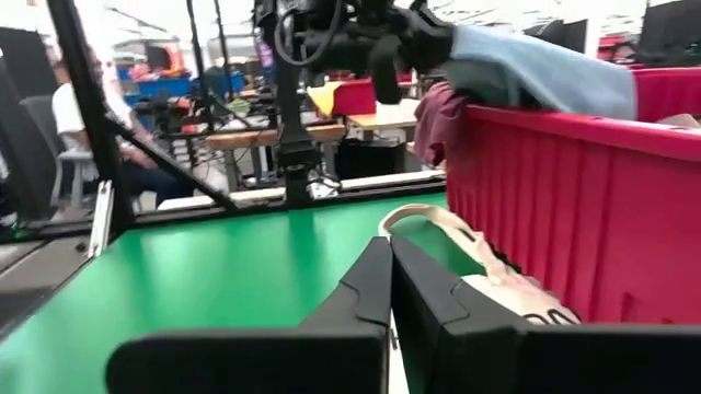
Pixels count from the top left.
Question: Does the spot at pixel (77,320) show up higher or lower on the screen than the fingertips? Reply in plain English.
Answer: The spot at pixel (77,320) is lower in the shot.

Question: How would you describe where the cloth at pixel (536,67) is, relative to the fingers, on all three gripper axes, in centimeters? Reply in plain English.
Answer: Shift 18.7 cm right, 5.5 cm up and 30.3 cm forward.

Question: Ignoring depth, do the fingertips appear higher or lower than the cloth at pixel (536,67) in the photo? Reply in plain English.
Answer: In the photo, the fingertips appear lower than the cloth at pixel (536,67).

